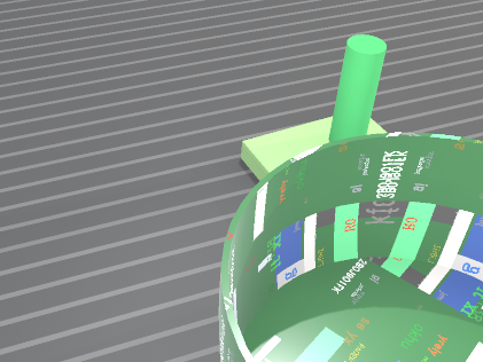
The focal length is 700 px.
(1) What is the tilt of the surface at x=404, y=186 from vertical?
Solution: 3 degrees
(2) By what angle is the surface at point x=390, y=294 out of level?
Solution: 0 degrees
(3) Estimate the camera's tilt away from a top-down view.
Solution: 49 degrees
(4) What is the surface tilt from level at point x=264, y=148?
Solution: 0 degrees
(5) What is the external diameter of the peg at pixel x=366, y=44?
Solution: 0.016 m
